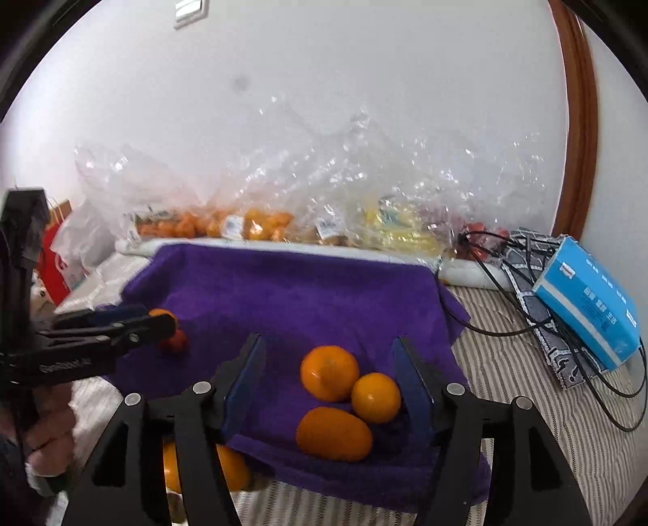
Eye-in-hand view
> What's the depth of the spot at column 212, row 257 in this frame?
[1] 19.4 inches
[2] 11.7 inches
2
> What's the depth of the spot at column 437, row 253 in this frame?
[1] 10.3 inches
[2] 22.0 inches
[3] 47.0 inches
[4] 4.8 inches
1
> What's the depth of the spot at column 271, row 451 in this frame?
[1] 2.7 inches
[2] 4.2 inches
2
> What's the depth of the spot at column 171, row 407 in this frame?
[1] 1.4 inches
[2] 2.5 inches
2
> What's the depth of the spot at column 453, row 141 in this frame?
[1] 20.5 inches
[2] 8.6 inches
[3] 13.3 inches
3
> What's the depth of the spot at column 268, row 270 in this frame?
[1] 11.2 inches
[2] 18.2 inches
1
